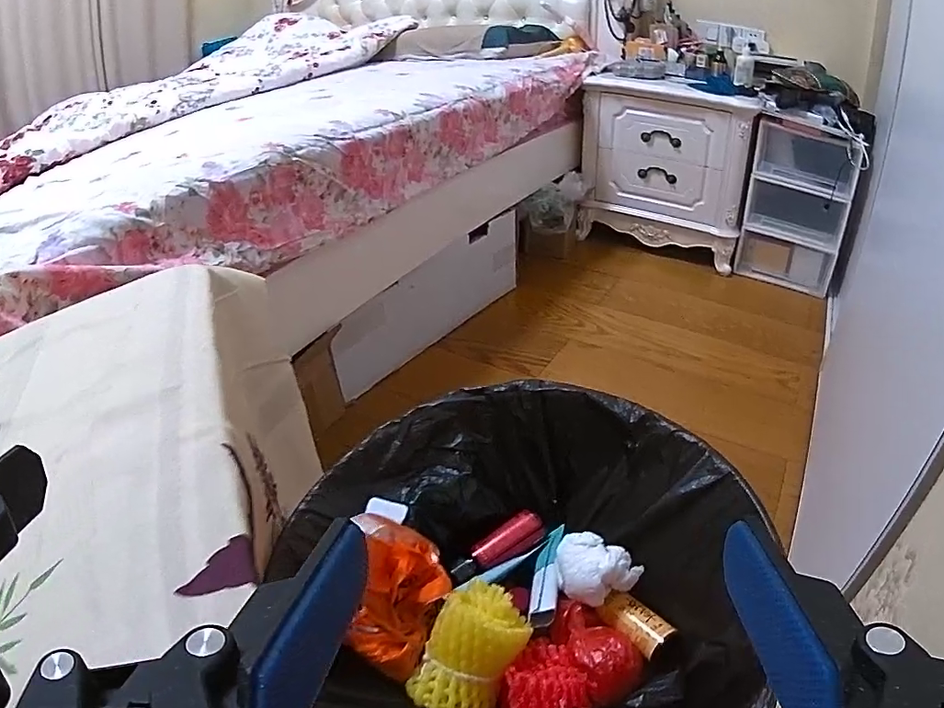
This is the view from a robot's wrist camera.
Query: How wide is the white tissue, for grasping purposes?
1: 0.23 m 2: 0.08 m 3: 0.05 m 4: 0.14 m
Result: 3
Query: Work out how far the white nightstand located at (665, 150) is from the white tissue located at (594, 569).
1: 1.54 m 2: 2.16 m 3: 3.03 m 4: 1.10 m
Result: 1
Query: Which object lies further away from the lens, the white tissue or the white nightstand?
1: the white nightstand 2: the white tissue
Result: 1
